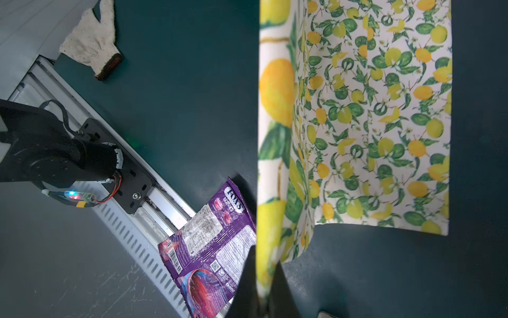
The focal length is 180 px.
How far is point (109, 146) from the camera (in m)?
0.302
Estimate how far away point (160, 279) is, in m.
0.300
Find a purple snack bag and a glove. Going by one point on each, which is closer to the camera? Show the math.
Purple snack bag: at (203, 253), depth ≈ 26.3 cm
Glove: at (89, 47), depth ≈ 38.3 cm
Compare the depths: 26.3 < 38.3
Closer: purple snack bag
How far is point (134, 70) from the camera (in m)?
0.366
